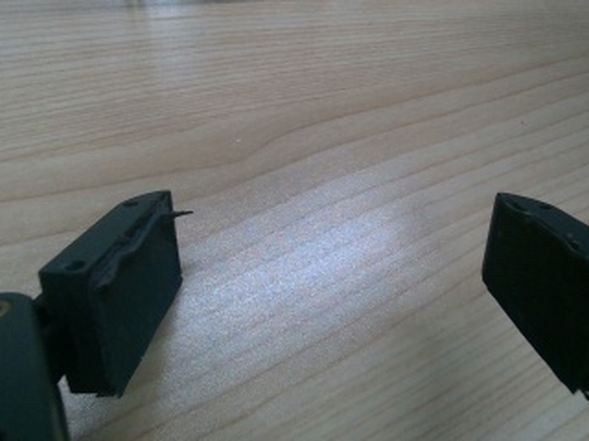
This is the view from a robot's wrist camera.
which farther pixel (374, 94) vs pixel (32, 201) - pixel (374, 94)
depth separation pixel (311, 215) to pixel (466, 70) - 5.2 cm
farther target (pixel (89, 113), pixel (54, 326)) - pixel (89, 113)
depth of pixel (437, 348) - 11.0 cm
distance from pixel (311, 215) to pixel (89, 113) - 7.6 cm
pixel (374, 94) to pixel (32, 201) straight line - 12.0 cm
